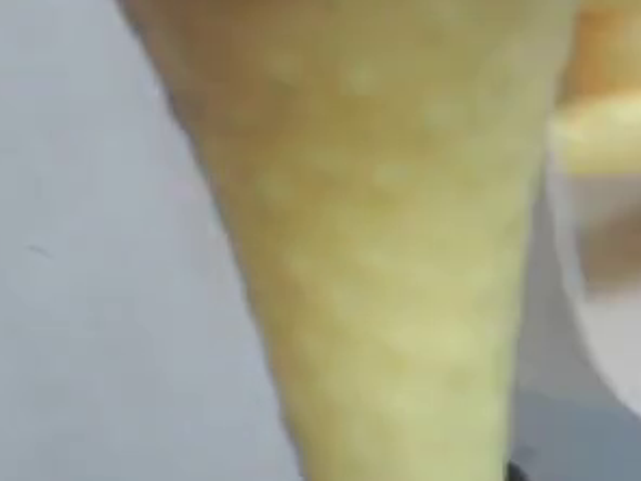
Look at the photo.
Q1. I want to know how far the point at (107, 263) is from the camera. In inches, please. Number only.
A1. 13.9

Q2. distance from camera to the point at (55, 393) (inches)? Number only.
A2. 13.5

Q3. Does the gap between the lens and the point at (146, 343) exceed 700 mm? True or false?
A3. false

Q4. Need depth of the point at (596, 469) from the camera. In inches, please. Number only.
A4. 18.5

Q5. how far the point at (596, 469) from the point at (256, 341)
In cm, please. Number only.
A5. 18.5

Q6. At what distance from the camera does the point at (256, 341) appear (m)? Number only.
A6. 0.380

